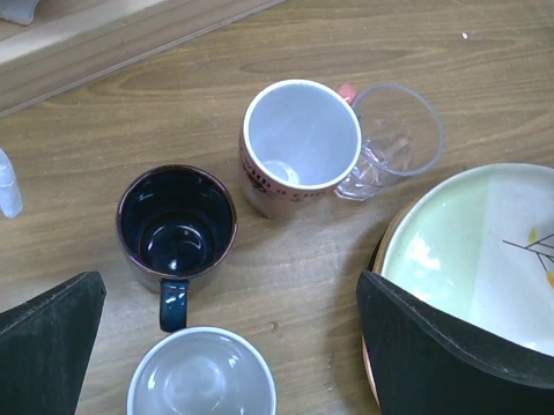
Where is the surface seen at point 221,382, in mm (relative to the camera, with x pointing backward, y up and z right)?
(-276, -109, -35)

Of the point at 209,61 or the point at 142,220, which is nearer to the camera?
the point at 142,220

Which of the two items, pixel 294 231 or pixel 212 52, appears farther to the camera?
pixel 212 52

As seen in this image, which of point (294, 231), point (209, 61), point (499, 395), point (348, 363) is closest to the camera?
point (499, 395)

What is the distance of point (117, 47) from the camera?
0.323m

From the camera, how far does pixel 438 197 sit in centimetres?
30.8

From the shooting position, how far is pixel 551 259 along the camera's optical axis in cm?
31.1

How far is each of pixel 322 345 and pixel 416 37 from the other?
0.282 metres

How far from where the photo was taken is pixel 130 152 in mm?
325

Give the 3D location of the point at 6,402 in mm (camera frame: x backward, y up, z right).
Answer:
(-87, -40, -55)

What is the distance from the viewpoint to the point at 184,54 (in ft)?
1.180

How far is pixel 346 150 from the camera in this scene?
273 mm

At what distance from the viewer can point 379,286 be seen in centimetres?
12.9

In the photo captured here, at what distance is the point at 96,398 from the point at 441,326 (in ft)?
0.805

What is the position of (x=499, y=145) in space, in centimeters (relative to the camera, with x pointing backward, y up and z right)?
(-39.4, 5.2, 18.7)

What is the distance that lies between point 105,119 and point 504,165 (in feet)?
0.932

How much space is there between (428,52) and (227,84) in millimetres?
184

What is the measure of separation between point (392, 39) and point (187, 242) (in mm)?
256

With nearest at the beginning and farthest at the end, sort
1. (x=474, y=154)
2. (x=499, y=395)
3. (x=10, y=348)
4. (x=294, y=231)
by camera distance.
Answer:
(x=499, y=395), (x=10, y=348), (x=294, y=231), (x=474, y=154)

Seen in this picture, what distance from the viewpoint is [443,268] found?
11.71 inches

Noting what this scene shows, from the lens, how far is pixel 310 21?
396 mm

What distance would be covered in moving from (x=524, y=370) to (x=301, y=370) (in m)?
0.247

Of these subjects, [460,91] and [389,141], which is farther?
[460,91]
